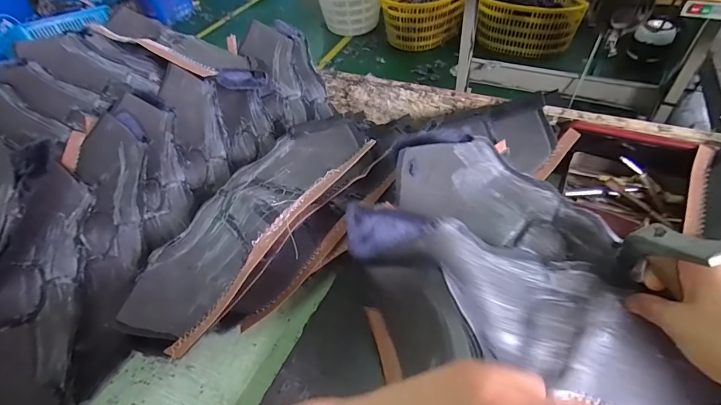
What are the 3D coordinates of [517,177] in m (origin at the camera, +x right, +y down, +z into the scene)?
(0.143, -0.023, 0.351)

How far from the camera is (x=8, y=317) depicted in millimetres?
356

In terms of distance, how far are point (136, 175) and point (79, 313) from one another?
0.501ft

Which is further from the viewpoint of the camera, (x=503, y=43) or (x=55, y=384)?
(x=503, y=43)

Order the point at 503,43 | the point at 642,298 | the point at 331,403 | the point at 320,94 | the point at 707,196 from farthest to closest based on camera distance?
1. the point at 503,43
2. the point at 320,94
3. the point at 707,196
4. the point at 642,298
5. the point at 331,403

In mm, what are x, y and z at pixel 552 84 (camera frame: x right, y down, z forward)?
(772, -474, 1546)

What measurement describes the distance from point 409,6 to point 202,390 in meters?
2.18

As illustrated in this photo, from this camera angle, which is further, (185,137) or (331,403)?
(185,137)

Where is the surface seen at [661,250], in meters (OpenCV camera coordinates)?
(0.199, 0.031, 0.254)

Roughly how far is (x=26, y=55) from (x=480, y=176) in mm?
601

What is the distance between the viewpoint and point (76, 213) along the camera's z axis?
0.41 m

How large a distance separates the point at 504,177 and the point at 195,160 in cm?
36.1

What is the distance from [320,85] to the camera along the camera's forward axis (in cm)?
56.0

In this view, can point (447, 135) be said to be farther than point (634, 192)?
No

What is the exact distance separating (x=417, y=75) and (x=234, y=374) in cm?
196.5

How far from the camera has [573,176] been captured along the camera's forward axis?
47.5 cm

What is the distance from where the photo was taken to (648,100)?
1.48m

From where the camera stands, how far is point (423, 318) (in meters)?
0.29

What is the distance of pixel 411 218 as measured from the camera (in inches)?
11.40

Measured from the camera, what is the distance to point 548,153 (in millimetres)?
452

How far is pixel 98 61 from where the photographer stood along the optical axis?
20.94 inches

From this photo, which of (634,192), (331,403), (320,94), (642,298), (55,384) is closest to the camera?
(331,403)

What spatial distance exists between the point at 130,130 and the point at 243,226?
22.5 centimetres
